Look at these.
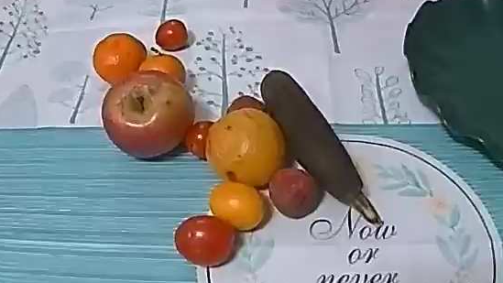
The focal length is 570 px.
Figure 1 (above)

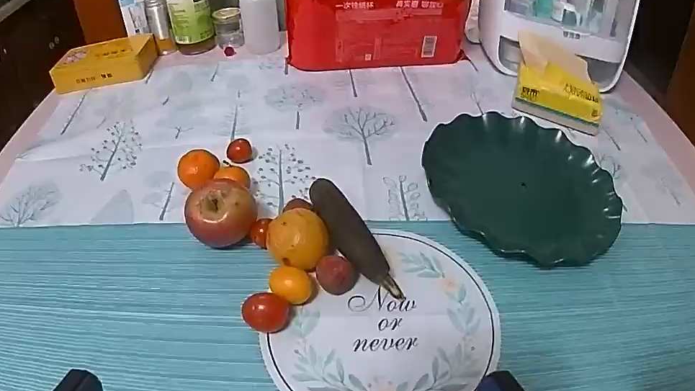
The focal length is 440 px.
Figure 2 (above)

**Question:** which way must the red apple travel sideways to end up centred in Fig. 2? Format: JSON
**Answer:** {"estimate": "right"}

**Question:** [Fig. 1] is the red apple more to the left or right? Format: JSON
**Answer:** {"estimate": "left"}

